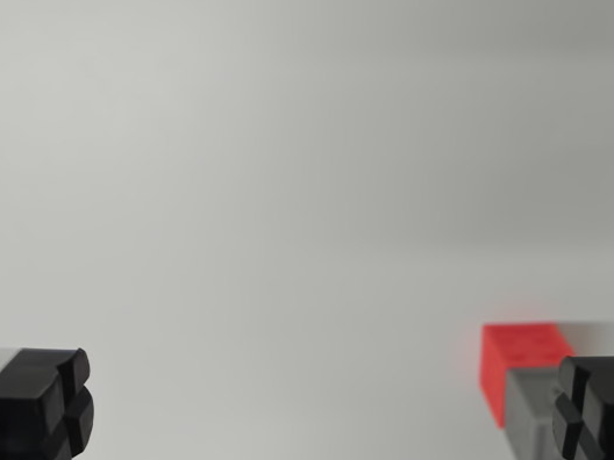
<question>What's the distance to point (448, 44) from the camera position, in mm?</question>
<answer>I'd estimate 383 millimeters.</answer>
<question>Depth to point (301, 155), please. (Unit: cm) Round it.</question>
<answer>Approximately 41 centimeters.</answer>
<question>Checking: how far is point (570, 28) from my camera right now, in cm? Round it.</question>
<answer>It's about 38 centimeters away.</answer>
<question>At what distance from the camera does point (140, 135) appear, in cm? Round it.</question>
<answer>41 centimeters from the camera.</answer>
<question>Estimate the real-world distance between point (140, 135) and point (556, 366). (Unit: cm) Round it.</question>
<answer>I get 33 centimeters.</answer>
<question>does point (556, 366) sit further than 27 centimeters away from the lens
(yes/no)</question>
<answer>yes</answer>
